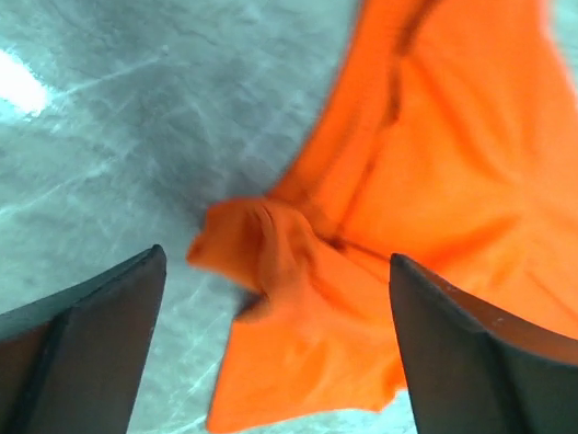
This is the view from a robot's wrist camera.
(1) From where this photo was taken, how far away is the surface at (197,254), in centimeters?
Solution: roughly 21.4 centimeters
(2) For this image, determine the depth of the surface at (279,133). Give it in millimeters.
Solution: roughly 215 millimeters
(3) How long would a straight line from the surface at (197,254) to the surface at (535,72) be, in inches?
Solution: roughly 8.3 inches
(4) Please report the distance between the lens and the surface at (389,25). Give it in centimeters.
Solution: roughly 20.2 centimeters
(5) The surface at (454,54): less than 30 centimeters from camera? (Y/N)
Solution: Y
